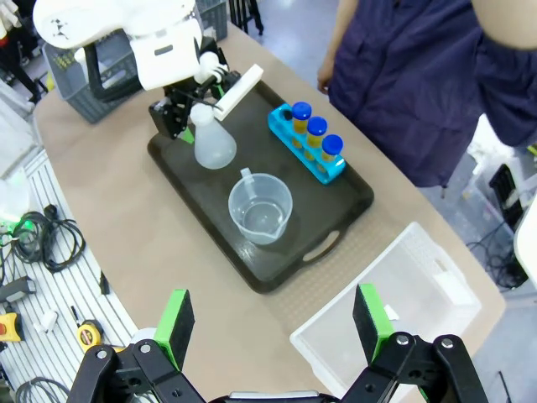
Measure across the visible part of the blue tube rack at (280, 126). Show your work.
Real size ≈ 17.2 cm
Opposite edges: (273, 111), (337, 175)
Size in pixels = √((337 - 273)² + (175 - 111)²) = 91 px
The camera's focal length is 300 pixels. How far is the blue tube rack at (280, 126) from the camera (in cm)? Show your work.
Distance from the camera = focal length × real size / size in pixels = 300 × 17.2 / 91 = 56.7 cm
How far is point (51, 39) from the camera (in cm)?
22.2
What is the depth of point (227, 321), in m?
0.509
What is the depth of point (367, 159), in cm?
59.8
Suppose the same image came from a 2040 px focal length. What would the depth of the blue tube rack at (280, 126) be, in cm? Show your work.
Distance from the camera = focal length × real size / size in pixels = 2040 × 17.2 / 91 = 385.6 cm
